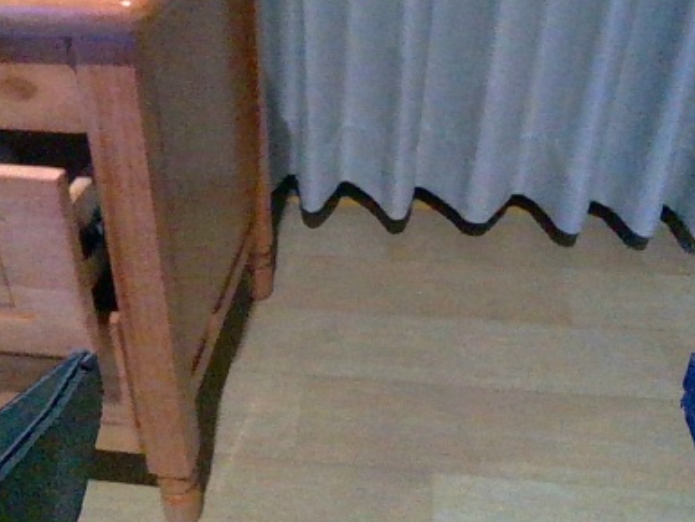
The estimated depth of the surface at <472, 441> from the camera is 78 cm.
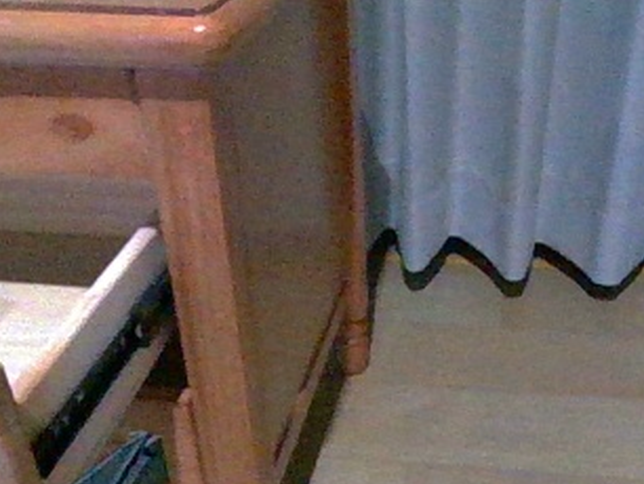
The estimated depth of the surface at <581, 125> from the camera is 98 cm.
